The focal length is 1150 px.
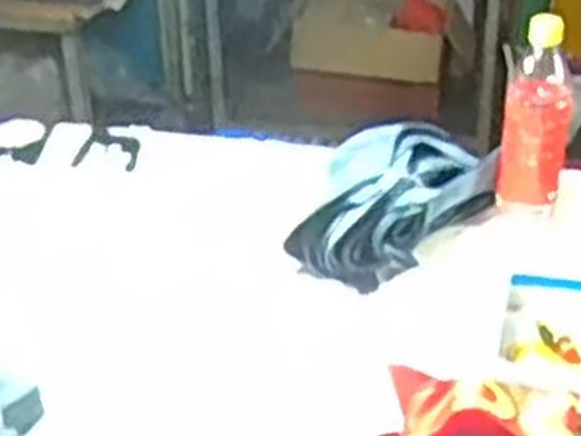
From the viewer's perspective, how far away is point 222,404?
3.333ft

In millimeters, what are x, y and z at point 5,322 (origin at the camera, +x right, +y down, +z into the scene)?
(-258, 98, 1117)

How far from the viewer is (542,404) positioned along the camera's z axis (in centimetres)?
73.7

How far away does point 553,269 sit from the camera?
107.4cm

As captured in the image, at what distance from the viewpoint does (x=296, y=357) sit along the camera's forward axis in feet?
3.407

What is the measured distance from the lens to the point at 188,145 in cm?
130.5

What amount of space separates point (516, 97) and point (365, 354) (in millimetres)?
307

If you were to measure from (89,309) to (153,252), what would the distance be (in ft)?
0.280

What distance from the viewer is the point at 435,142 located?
1.166 metres

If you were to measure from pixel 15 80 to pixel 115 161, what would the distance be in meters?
1.648

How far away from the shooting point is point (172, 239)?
46.32 inches

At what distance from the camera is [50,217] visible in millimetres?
1224

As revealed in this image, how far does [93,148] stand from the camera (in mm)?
1324

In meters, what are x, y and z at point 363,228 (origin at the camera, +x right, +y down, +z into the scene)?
(0.066, 0.009, 1.048)

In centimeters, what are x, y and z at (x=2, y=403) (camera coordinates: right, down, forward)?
(-20.9, 13.8, 88.8)

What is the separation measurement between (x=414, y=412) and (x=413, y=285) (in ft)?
0.897

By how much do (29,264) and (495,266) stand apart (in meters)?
0.453
